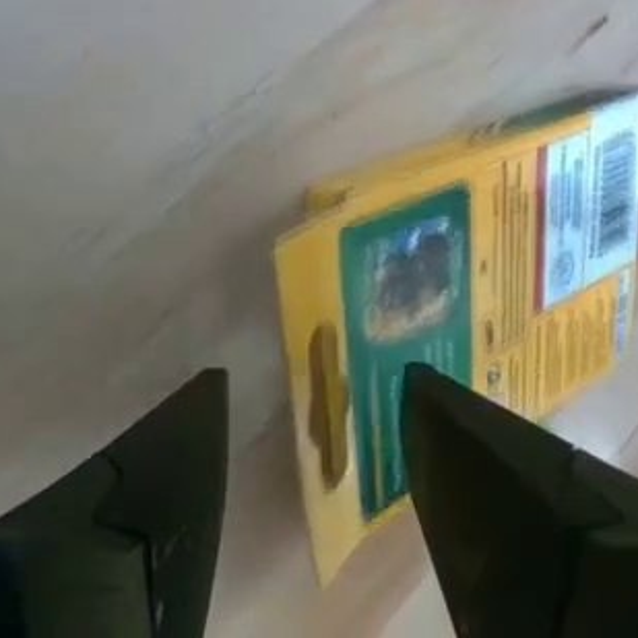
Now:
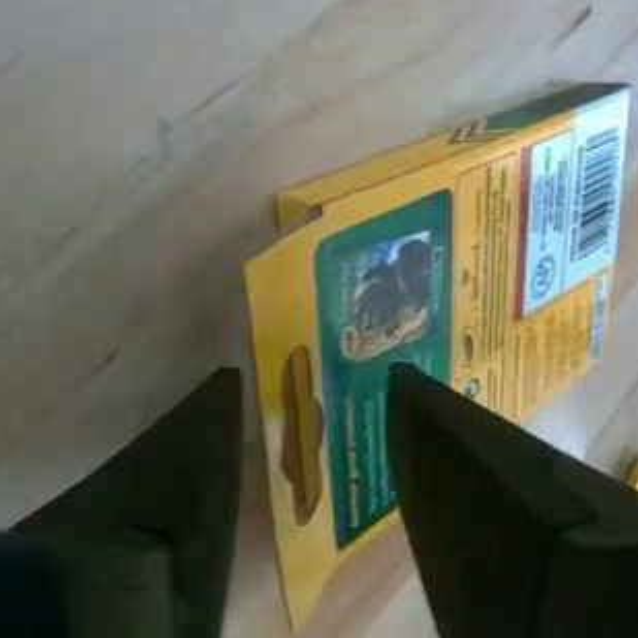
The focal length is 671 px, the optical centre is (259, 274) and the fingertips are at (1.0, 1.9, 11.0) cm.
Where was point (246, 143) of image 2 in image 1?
[278, 138]
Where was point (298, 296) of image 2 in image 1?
[323, 277]
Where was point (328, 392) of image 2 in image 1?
[353, 366]
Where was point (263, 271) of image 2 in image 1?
[290, 254]
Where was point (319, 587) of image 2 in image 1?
[344, 557]
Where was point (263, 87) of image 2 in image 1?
[294, 88]
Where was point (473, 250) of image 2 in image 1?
[491, 242]
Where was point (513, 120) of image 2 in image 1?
[529, 120]
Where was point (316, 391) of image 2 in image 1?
[341, 365]
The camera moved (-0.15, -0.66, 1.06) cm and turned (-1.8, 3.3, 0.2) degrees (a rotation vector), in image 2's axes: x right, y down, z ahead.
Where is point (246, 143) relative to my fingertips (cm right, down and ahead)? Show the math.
Match in image 1: (278, 138)
Lens distortion: small
Without the rotation = (278, 138) rotated by (1.8, -3.3, -0.2) degrees = (239, 116)
Disparity in y = 116 - 143 = -27 px
Pixels from centre = 116 - 274 = -158 px
Depth = (focal length * move down - pixels from centre * move ahead) / disparity = (671 * (-0.66) - (-158) * 1.06) / (-27) = (-442.86 - (-167.48)) / (-27) = -275.38 / (-27) = 10.2 cm
Right of the camera = (x - centre x) * depth / focal length = (246 - 259) * 10.2 / 671 = -0.2 cm
Down from the camera = (y - centre y) * depth / focal length = (143 - 274) * 10.2 / 671 = -2.0 cm
From the fingertips = (right, down, depth) - fingertips = (-0.2, -2.0, 10.2) - (1.0, 1.9, 11.0) = (-1.2, -3.9, -0.8) cm
Would the fingertips close on that exact spot? no
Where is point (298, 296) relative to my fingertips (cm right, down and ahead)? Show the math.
Match in image 1: (323, 277)
Lens distortion: small
Without the rotation = (323, 277) rotated by (1.8, -3.3, -0.2) degrees = (284, 256)
Disparity in y = 256 - 296 = -40 px
Pixels from centre = 256 - 274 = -18 px
Depth = (focal length * move down - pixels from centre * move ahead) / disparity = (671 * (-0.66) - (-18) * 1.06) / (-40) = (-442.86 - (-19.08)) / (-40) = -423.78 / (-40) = 10.6 cm
Right of the camera = (x - centre x) * depth / focal length = (298 - 259) * 10.6 / 671 = 0.6 cm
Down from the camera = (y - centre y) * depth / focal length = (296 - 274) * 10.6 / 671 = 0.3 cm
From the fingertips = (right, down, depth) - fingertips = (0.6, 0.3, 10.6) - (1.0, 1.9, 11.0) = (-0.4, -1.6, -0.4) cm
Would the fingertips close on that exact spot? maybe
